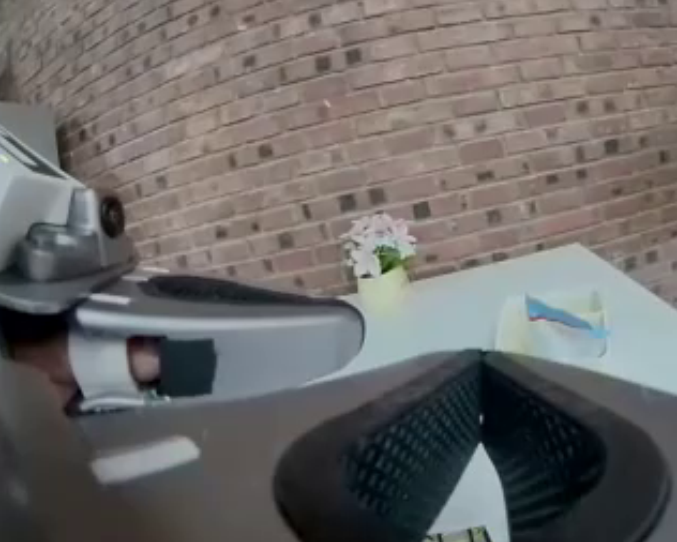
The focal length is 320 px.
the spot at pixel 495,82 depth estimate = 60.9 centimeters
depth of the box at 560,326 = 25.4 centimeters
camera range to the spot at pixel 256,271 = 96.8 centimeters
the spot at pixel 515,161 camera depth = 66.1 centimeters
estimated depth of the spot at pixel 283,260 = 93.0 centimeters
viewer distance to the spot at pixel 560,13 = 49.1 centimeters
viewer distance to the spot at pixel 348,350 = 13.2 centimeters
the spot at pixel 386,33 distance to camera = 64.9 centimeters
